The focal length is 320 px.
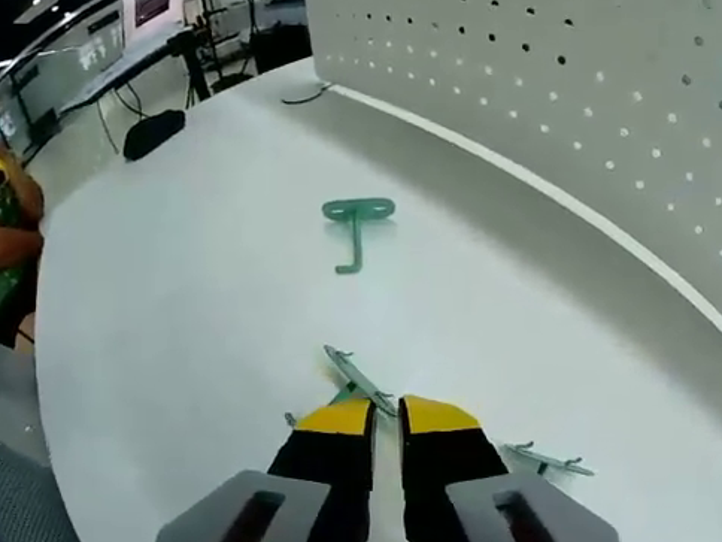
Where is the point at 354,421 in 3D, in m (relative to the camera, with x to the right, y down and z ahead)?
(-0.003, 0.046, 0.088)

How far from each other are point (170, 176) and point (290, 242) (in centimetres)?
18.4

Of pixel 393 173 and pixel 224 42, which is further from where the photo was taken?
pixel 224 42

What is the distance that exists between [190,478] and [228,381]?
0.06 m

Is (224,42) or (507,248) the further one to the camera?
(224,42)

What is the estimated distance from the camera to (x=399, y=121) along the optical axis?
0.28 metres

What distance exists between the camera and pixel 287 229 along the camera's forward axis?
20.6 cm

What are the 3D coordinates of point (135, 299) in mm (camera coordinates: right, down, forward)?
(-165, 23, 186)

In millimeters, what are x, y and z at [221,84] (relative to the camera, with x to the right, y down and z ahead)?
(-1403, -1773, 2462)

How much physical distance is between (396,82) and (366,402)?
0.882 ft

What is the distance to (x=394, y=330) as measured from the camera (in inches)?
6.15

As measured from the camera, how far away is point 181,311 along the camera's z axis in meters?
0.18

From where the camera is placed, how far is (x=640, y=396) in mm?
109

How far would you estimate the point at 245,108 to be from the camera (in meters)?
0.34

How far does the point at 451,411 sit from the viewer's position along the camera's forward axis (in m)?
0.09

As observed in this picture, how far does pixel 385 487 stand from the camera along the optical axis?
0.11m

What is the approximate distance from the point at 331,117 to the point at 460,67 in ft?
0.48

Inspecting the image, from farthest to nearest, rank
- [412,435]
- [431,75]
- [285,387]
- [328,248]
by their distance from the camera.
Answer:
[431,75] > [328,248] > [285,387] > [412,435]

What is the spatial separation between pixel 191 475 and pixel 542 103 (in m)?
0.30

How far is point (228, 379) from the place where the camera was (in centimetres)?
14.8

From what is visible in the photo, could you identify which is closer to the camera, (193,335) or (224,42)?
(193,335)

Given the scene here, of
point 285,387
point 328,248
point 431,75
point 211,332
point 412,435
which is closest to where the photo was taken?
point 412,435

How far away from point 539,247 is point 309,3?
13.66 inches
